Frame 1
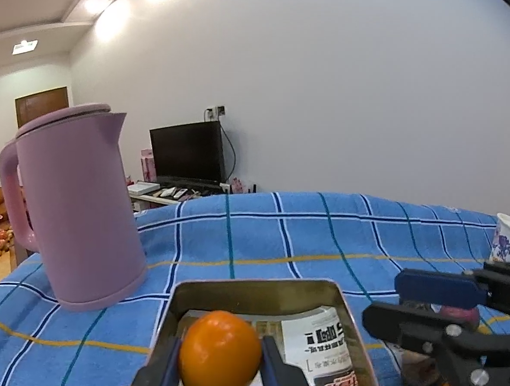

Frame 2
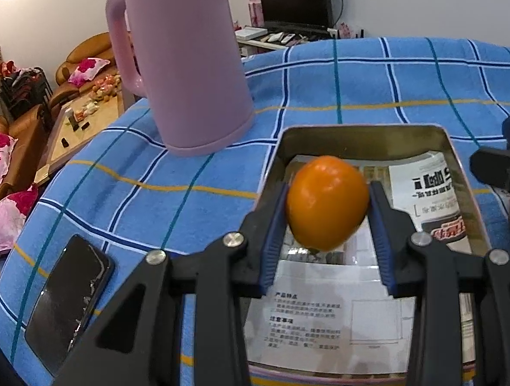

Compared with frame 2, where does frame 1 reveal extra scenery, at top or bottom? top
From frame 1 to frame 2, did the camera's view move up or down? down
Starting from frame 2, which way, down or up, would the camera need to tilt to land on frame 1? up
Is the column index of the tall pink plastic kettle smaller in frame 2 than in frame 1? no
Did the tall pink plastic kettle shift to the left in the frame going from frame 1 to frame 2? no
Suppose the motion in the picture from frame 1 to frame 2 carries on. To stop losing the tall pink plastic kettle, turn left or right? right
